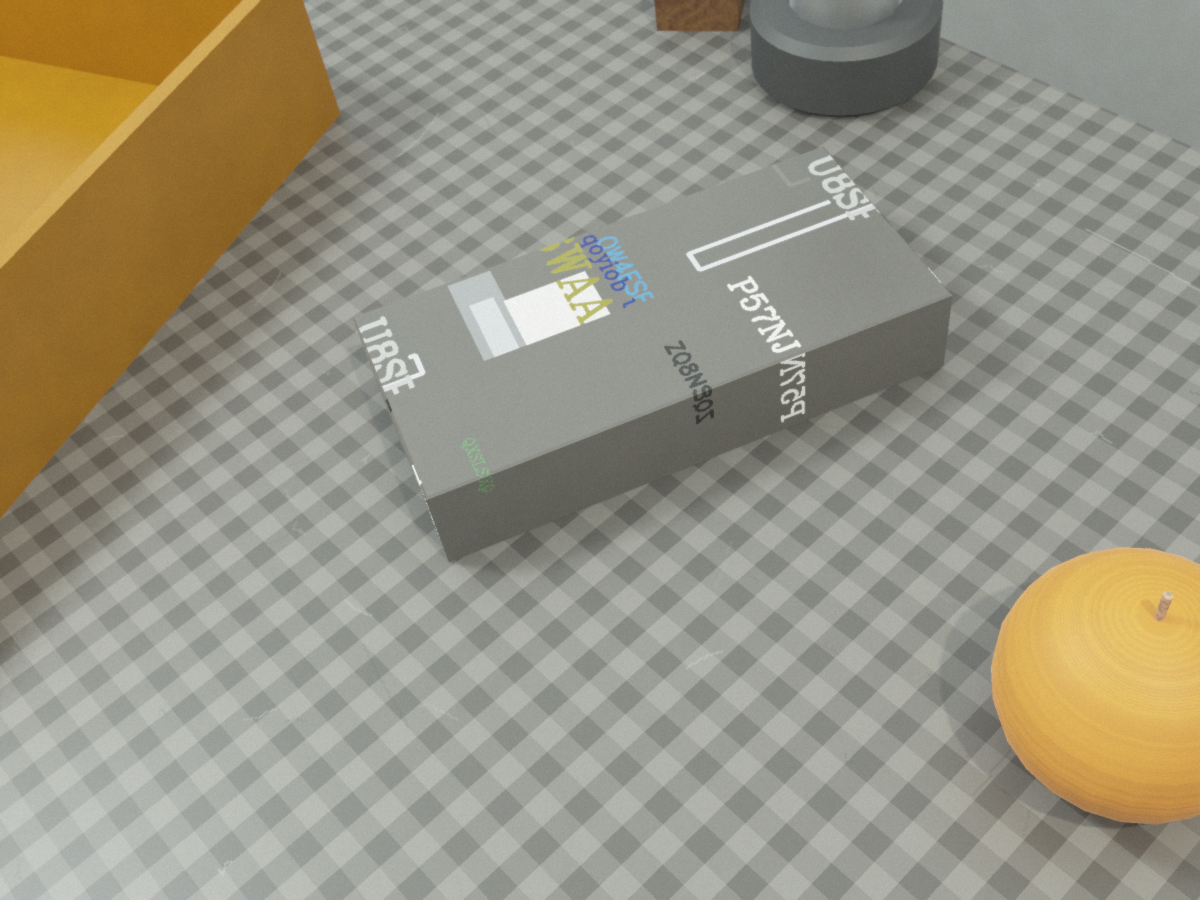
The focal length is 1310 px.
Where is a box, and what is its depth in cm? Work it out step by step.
Location: (649, 347)
Edges: (400, 440), (903, 240)
Apparent size = √((903 − 400)² + (440 − 240)²) = 541 px
Real size ≈ 18.8 cm
Distance = focal length × real size ÷ apparent size = 1310 × 18.8 ÷ 541 = 45.5 cm
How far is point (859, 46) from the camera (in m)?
0.537
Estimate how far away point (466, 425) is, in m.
0.430
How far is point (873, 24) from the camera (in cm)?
54.5
